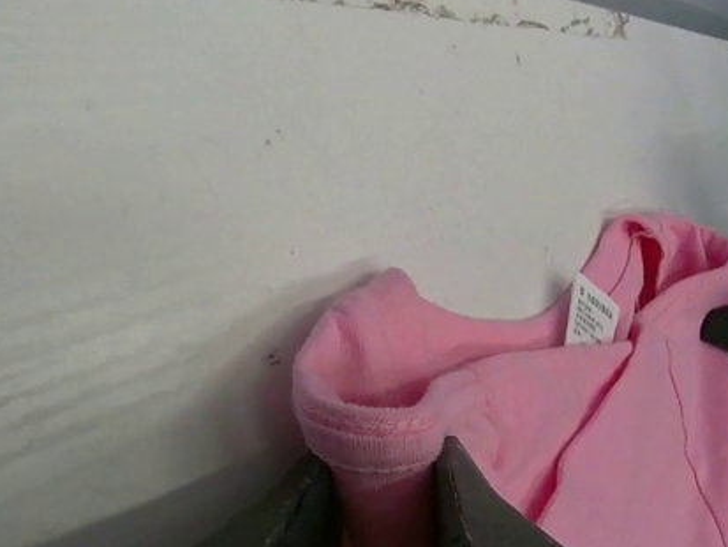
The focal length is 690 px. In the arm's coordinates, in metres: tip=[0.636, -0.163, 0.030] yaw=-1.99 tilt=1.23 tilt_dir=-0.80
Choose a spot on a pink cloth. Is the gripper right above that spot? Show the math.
Pink cloth: pixel (628, 429)
Where the gripper would land: (352, 444)
Gap right in the picture ≈ 0.117 m
Gap up in the picture ≈ 0.010 m
Picture right, in the arm's axes = (cos(yaw), sin(yaw)) = (cos(-1.99), sin(-1.99)) = (-0.407, -0.913)
Picture up, in the arm's axes = (-sin(yaw), cos(yaw)) = (0.913, -0.407)
Move = gap right × picture right + gap up × picture up = 0.117 × (-0.407, -0.913) + 0.010 × (0.913, -0.407) = (-0.038, -0.111) m
New position = tip + move = (0.636, -0.163) + (-0.038, -0.111) = (0.598, -0.274) m
Length of the move = √((-0.038)² + (-0.111)²) = 0.117 m
Lined up (within 0.02 m)? 0.117 ≥ 0.02, so no
